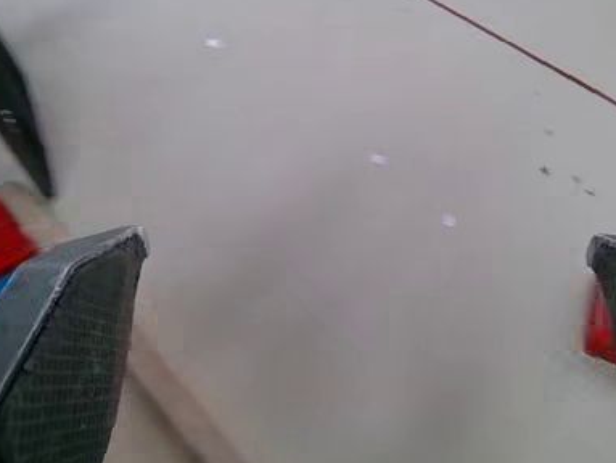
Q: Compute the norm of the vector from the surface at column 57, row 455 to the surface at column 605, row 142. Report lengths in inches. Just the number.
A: 9.7
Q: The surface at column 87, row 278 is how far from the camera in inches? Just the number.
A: 3.1
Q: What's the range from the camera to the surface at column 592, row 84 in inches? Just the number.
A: 11.0
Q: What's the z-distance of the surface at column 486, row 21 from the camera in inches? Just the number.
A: 11.9
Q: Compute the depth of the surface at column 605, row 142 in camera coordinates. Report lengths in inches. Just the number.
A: 10.1
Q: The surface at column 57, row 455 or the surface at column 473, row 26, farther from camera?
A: surface at column 473, row 26
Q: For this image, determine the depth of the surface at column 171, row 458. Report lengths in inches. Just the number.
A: 6.6
